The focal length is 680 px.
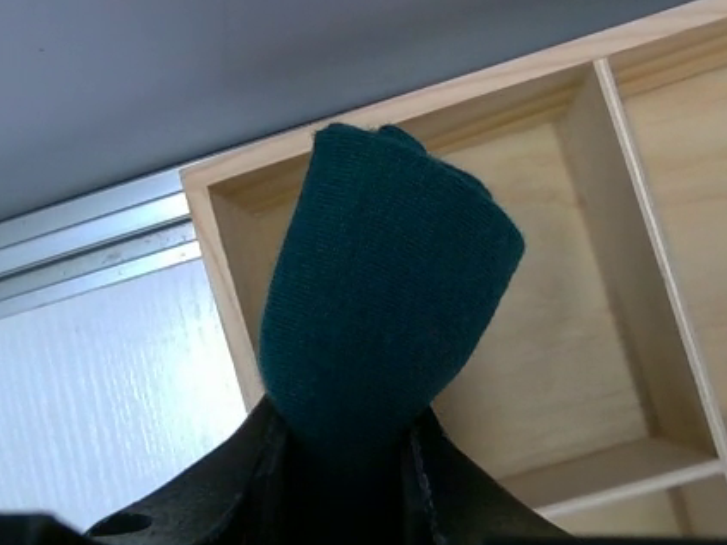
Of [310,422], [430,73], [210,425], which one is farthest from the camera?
[430,73]

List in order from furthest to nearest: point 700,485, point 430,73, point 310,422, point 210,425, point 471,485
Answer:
point 430,73
point 210,425
point 700,485
point 310,422
point 471,485

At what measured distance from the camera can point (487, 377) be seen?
212mm

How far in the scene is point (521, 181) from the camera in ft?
0.709

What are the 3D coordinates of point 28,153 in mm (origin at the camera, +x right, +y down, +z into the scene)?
(-115, -40, 237)

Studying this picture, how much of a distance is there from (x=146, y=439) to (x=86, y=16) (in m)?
0.133

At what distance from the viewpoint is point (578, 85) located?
191mm

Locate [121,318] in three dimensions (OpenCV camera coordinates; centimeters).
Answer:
(-8.5, 1.6, 23.7)

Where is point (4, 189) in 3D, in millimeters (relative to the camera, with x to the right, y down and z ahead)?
(-134, -30, 256)

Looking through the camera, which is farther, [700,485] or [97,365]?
[97,365]

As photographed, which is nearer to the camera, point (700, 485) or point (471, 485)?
point (471, 485)

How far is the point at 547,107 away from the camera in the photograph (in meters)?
0.201

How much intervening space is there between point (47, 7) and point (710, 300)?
0.663 feet

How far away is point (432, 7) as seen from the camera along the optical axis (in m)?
0.215

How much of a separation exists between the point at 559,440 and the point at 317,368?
0.417 feet

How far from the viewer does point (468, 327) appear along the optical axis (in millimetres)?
112

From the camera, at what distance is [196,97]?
0.756 ft

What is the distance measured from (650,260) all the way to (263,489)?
0.437 ft

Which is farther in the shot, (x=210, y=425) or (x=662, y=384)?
(x=210, y=425)

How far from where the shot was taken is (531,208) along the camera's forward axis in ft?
0.706

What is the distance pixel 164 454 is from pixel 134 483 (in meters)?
0.015

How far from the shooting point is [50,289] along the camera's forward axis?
25.2cm

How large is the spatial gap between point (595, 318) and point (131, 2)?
0.521 ft
